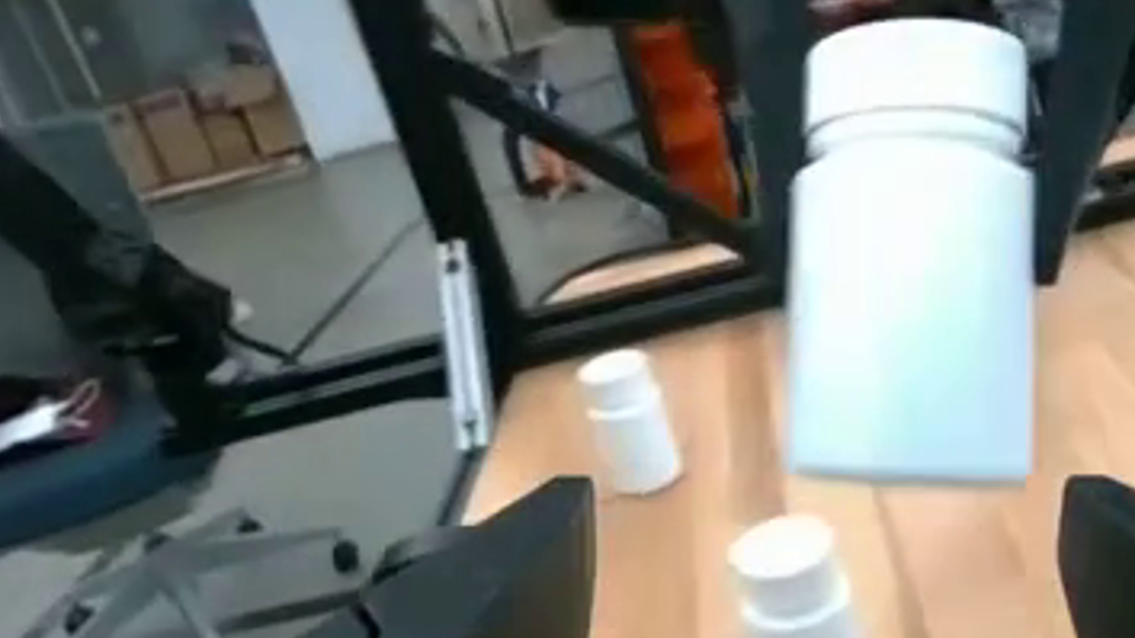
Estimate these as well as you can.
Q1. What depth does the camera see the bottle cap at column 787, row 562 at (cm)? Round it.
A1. I'd say 35 cm.

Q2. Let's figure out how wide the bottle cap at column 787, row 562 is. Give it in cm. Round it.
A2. Somewhere near 3 cm.

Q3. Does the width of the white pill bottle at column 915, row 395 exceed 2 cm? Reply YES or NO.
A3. YES

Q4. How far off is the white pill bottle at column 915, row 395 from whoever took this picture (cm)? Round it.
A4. The depth is 15 cm.

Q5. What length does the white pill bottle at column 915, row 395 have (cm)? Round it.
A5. That's around 7 cm.

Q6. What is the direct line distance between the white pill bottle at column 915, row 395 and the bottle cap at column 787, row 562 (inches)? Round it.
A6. Approximately 8 in.

